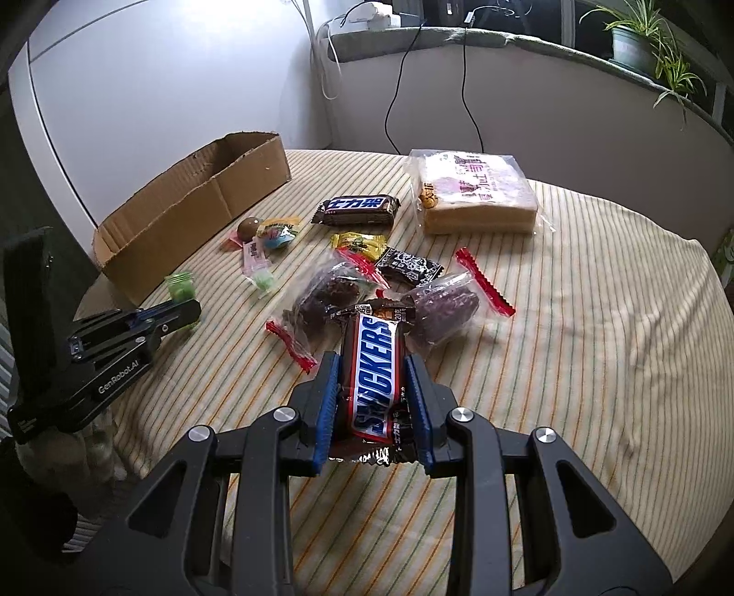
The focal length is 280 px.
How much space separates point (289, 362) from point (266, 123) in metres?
0.562

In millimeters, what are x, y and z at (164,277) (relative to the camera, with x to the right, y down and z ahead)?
(-215, -13, 240)

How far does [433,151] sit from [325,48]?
0.554 metres

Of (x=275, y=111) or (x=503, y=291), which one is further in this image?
(x=275, y=111)

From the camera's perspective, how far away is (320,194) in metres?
0.301

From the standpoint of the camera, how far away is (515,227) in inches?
8.50

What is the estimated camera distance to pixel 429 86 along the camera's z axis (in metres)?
0.481

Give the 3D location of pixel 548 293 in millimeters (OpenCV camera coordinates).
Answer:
(133, 3, 179)

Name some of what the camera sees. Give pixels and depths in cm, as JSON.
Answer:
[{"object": "green wrapper", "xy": [179, 284], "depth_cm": 18.8}, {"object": "black sachet", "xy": [408, 263], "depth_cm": 20.4}, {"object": "bagged sandwich", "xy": [477, 193], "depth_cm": 21.6}, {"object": "dark chocolate bar", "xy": [356, 208], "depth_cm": 24.0}, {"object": "yellow sachet", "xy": [361, 243], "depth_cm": 22.5}]

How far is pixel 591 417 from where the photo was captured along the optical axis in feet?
0.380

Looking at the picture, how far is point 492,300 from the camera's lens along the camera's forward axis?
0.540 feet

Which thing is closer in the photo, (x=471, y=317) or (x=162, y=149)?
(x=471, y=317)

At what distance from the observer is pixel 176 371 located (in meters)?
0.172

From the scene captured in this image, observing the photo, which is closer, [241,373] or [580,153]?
[241,373]

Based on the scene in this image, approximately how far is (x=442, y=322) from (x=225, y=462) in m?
0.131

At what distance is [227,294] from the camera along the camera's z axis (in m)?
0.217

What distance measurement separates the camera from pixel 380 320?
12.3 cm

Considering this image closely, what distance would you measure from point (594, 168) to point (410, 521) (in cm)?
68.8
